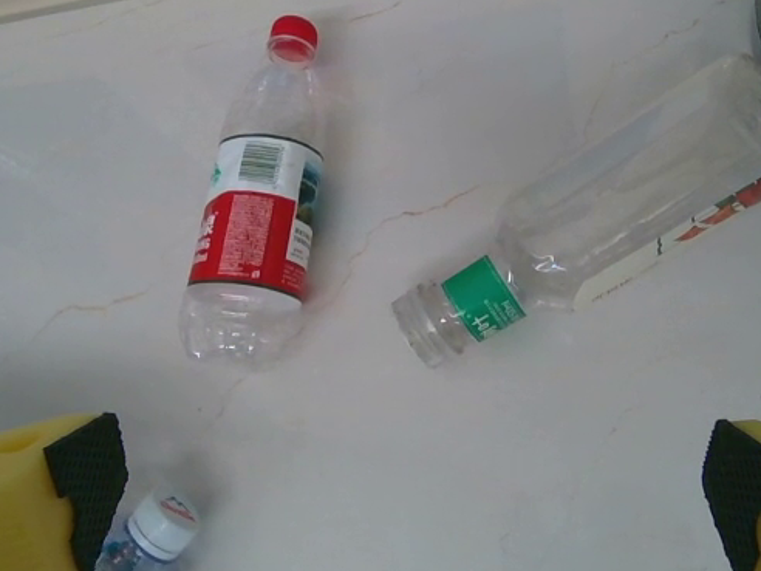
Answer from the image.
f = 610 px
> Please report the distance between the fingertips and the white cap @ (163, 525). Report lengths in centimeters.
28.4 centimeters away.
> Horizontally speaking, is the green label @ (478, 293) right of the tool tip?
Yep.
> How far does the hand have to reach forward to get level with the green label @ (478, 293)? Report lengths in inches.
Approx. 6.8 inches.
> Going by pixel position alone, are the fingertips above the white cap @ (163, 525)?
Yep.
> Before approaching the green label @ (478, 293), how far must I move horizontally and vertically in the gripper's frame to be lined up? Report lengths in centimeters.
It's 3.1 centimeters to the right and 8.2 centimeters down in the gripper's frame.
